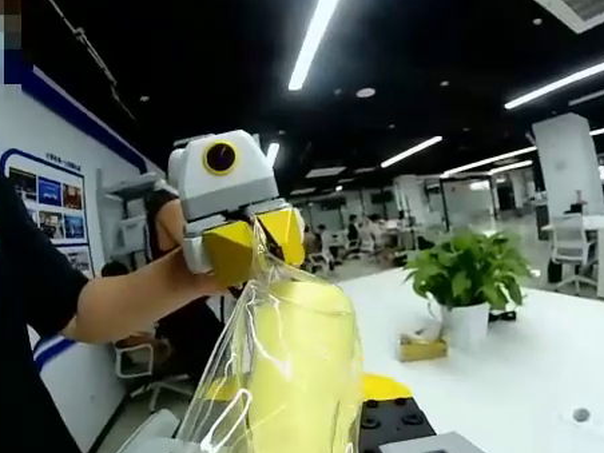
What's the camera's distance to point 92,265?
Somewhere near 178.2 cm.
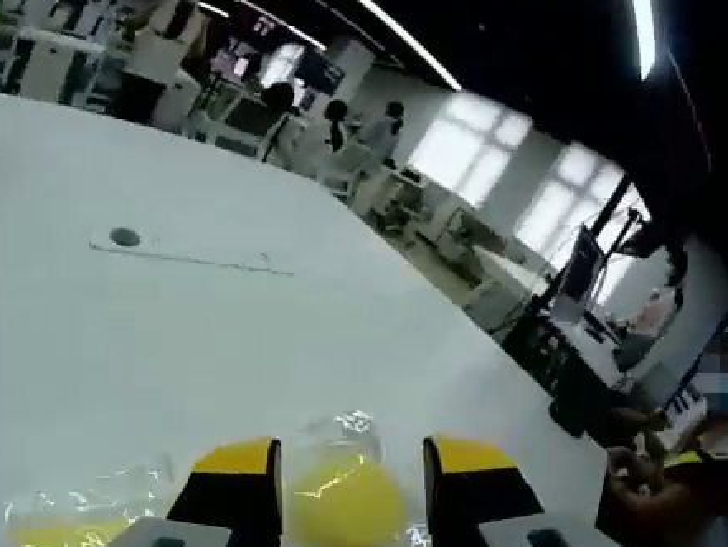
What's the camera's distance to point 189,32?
Somewhere near 174.1 cm.
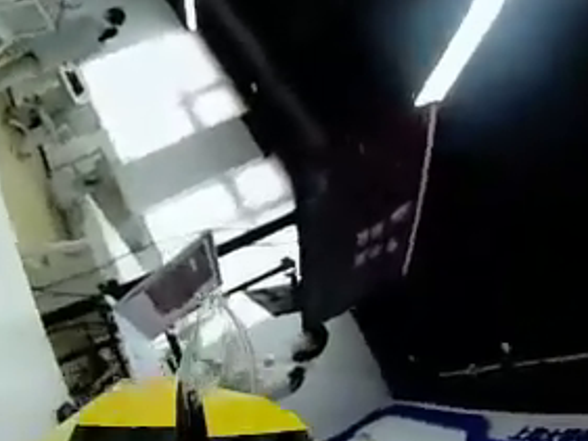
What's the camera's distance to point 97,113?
Somewhere near 442.5 cm.
